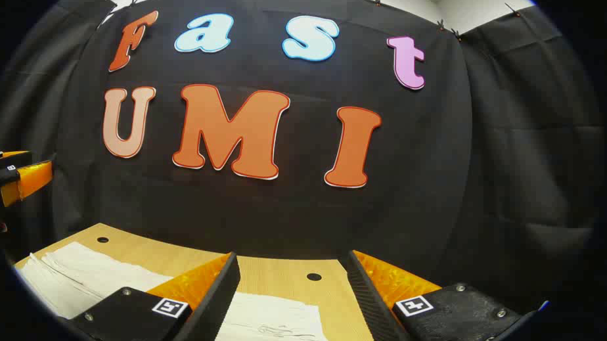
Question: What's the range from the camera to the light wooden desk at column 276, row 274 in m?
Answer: It's about 0.620 metres away.

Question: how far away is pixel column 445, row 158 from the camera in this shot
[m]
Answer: Approximately 0.693 metres.

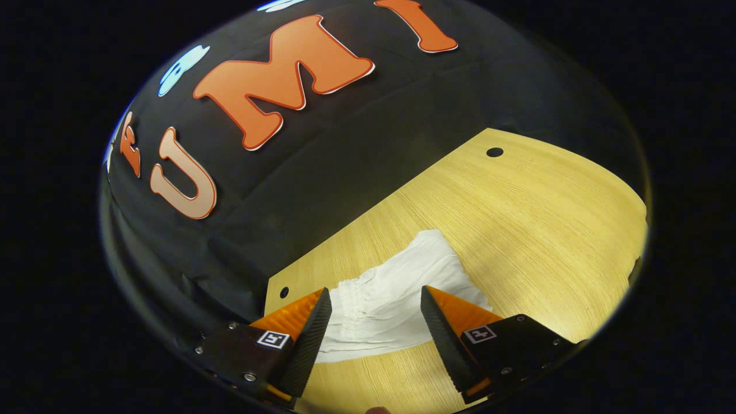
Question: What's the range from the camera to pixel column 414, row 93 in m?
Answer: It's about 0.364 metres away.

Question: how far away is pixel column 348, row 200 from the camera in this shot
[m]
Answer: Approximately 0.520 metres.

